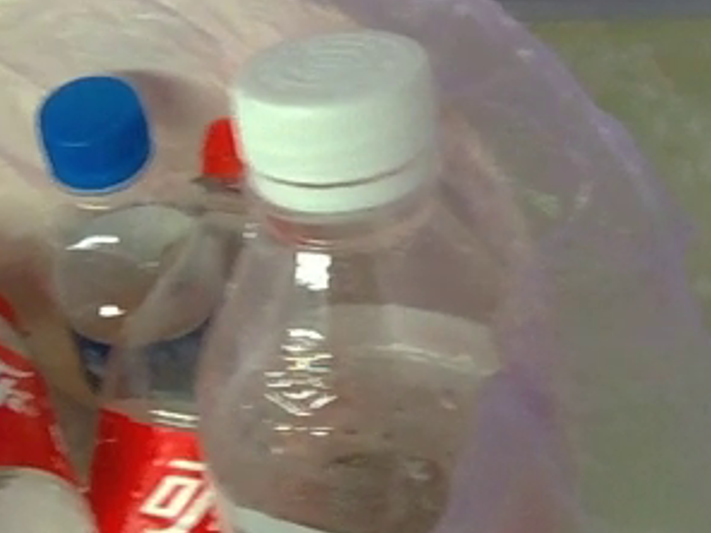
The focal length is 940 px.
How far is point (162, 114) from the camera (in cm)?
27.8
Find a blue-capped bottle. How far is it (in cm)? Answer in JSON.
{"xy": [128, 226], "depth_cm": 26.9}
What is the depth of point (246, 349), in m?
0.167
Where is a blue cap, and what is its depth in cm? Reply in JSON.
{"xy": [94, 138], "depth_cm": 25.0}
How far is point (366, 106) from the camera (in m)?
0.139
